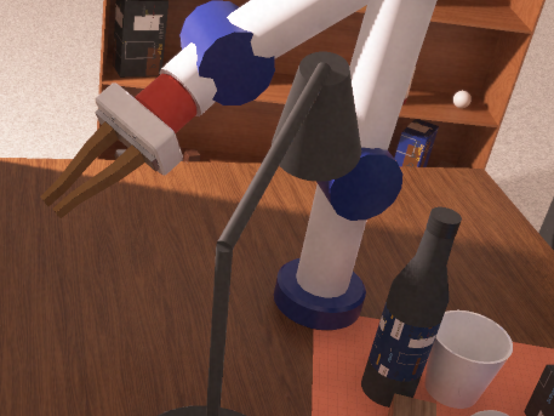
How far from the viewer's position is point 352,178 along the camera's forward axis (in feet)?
2.946

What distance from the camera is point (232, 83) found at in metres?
0.902

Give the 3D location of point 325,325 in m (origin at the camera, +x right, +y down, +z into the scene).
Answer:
(0.057, 0.140, 0.996)

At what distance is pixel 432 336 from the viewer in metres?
0.868

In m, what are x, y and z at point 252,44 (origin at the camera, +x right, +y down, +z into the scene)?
(-0.026, -0.169, 0.884)

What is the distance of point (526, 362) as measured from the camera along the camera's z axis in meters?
1.020

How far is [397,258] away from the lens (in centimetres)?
116.6

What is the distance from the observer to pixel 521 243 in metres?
1.258

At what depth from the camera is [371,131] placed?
0.890m

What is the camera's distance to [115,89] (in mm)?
884

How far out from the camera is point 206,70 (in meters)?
0.885
